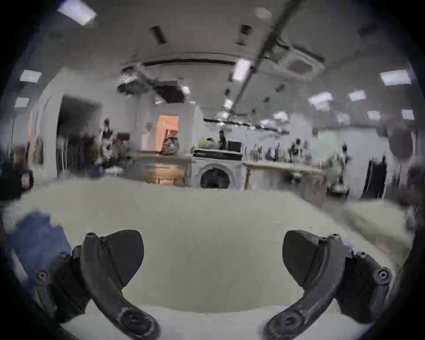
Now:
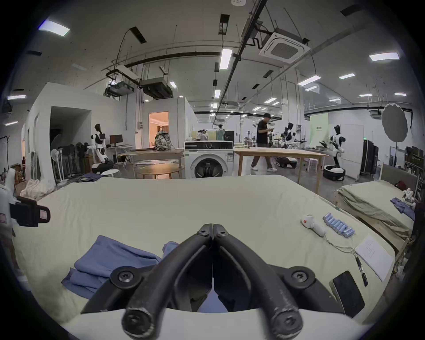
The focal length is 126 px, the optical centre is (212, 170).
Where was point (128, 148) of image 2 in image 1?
[134, 149]
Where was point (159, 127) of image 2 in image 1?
[168, 130]
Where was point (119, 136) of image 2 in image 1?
[127, 135]
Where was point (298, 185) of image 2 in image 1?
[305, 204]
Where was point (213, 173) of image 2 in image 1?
[218, 184]
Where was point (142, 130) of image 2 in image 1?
[150, 132]
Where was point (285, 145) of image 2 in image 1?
[291, 161]
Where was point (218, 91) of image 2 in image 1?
[229, 101]
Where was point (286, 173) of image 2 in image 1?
[292, 189]
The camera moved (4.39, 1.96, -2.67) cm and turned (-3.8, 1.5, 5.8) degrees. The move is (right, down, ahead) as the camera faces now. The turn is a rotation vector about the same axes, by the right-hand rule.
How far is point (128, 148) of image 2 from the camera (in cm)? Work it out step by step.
In image 1: (134, 149)
Lens distortion: too large to triangulate
Depth by eye ≈ 509.3 cm
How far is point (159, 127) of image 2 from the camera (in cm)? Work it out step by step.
In image 1: (168, 130)
Lens distortion: too large to triangulate
Depth by eye ≈ 639.7 cm
